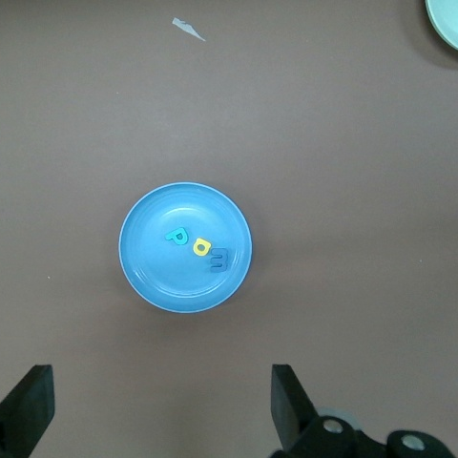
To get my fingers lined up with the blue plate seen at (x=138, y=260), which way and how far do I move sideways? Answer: Maybe 2.5 inches left.
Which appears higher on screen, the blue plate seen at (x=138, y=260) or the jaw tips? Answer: The blue plate seen at (x=138, y=260) is higher in the shot.
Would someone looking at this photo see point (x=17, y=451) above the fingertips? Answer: No.
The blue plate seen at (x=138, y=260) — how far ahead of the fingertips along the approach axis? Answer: About 15.8 inches along the axis.
